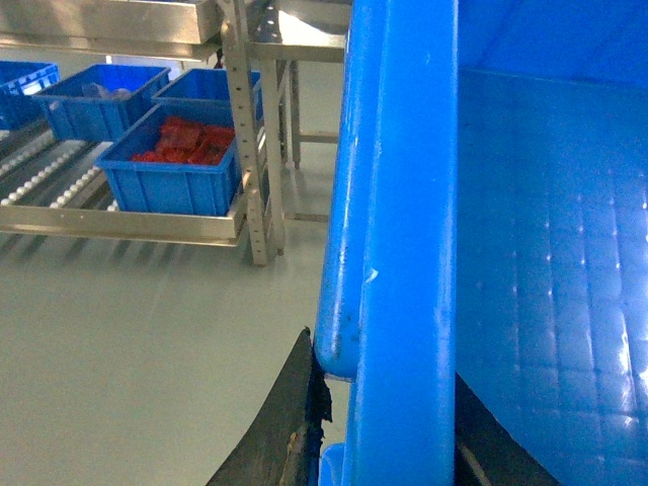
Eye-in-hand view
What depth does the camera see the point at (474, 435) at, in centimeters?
7.1 centimeters from the camera.
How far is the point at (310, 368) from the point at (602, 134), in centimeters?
approx 28.2 centimeters
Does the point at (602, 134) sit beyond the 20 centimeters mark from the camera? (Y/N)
Y
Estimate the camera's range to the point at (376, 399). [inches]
I'd say 2.5 inches.
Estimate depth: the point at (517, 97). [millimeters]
Roughly 272 millimeters.
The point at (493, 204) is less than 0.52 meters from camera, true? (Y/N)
Y
